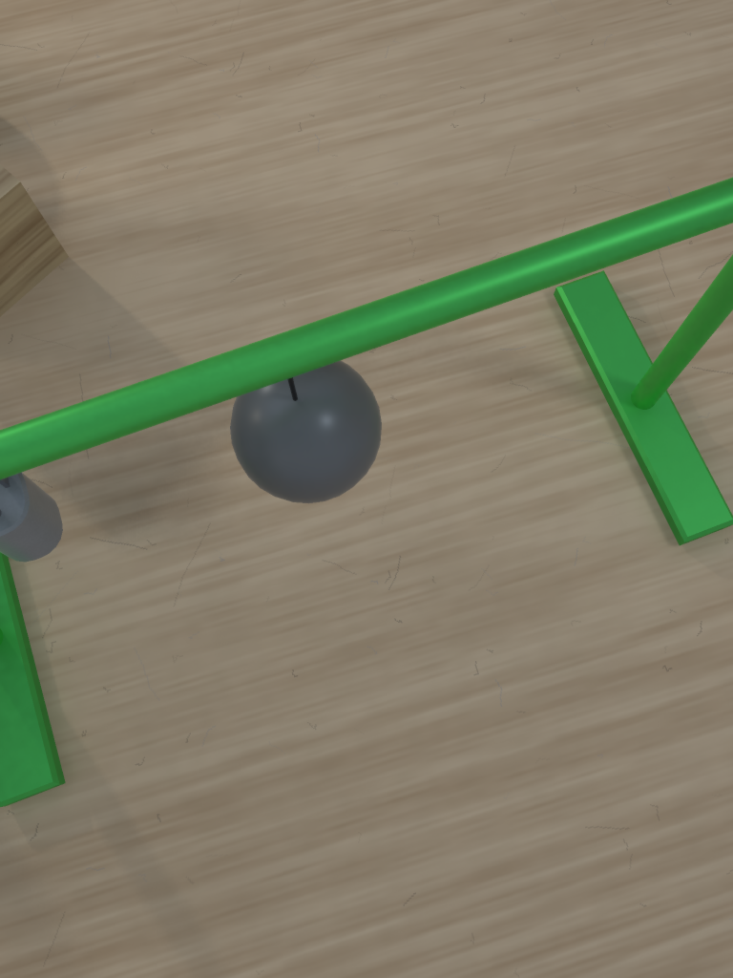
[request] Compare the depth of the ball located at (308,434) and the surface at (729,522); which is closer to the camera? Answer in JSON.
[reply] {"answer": "ball located at (308,434)"}
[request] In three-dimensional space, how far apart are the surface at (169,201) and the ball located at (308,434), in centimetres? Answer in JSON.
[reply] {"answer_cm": 28.9}
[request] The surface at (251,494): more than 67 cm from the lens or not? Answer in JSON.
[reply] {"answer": false}
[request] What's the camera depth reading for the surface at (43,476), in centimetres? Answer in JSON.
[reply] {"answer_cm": 45.4}
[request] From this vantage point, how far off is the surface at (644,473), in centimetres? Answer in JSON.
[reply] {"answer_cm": 44.5}
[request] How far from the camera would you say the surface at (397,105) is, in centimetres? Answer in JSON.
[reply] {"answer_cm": 52.2}
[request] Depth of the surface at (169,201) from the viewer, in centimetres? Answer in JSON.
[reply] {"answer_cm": 50.4}
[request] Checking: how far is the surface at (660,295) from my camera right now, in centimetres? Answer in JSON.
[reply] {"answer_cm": 48.0}
